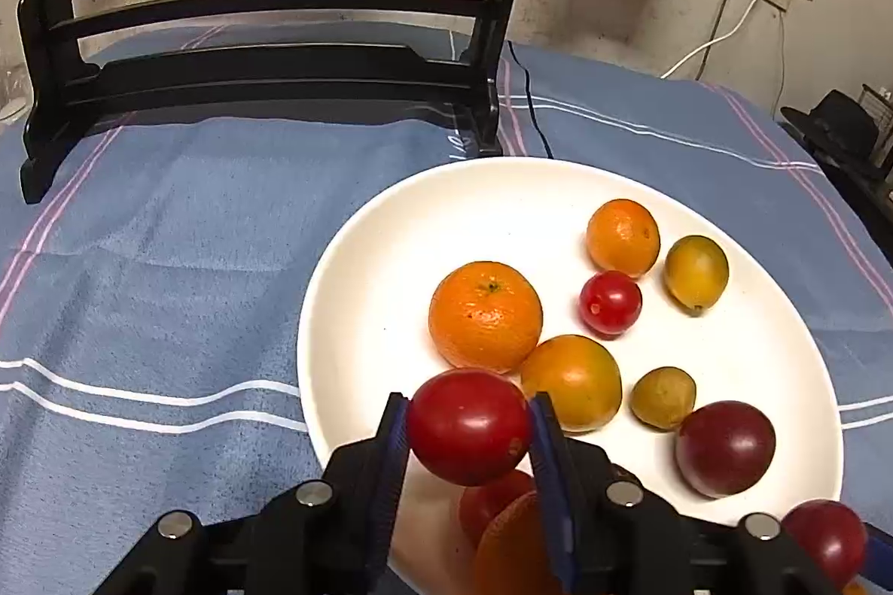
1. If a gradient fades the image to black at its bottom edge, which of the red tomato at pixel x=468, y=427 or the round painted screen would be dimmed more?
The red tomato
2. To make the round painted screen as far from the camera as the red tomato at pixel x=468, y=427, which way would the round painted screen need to move, away from the camera or toward the camera?
Toward the camera
3. Is it correct to say that the round painted screen sits farther from the camera than the red tomato at pixel x=468, y=427?
Yes
4. Numbering them 1 and 2 from the right in this photo, which gets number 1, the red tomato at pixel x=468, y=427 or the round painted screen?
The red tomato
5. For a grab at the centre of this view, which way would the grab be too far relative to the round painted screen, left or right?
Right
6. After applying np.flipud to the image, which would appear higher, the round painted screen or the red tomato at pixel x=468, y=427?
The red tomato
